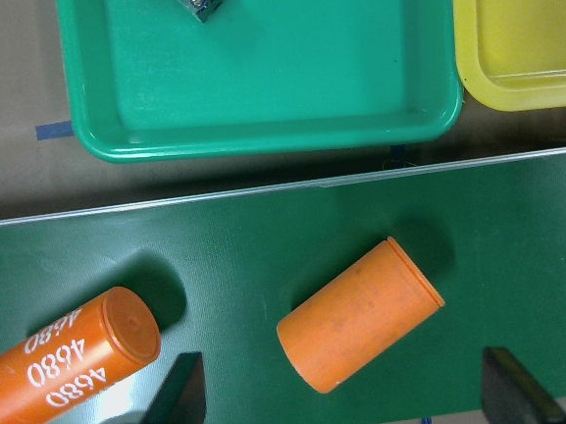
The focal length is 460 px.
Query: How far do I shift left or right to line up with the yellow tray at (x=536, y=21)?
Result: Should be 0.145m right.
Query: The distance from the gripper fingertips to the orange cylinder at (x=106, y=340) is what?
Result: Roughly 0.135m.
Query: At what distance from the camera does the yellow tray appear?
Result: Around 0.312m.
Query: To center the gripper's aim on the yellow tray, which vertical direction in the camera picture?
Result: Up, in the camera frame.
